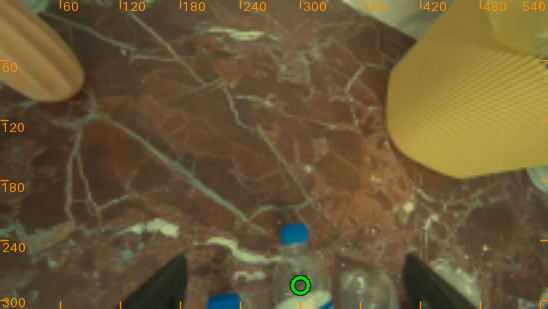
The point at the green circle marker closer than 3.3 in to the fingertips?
no
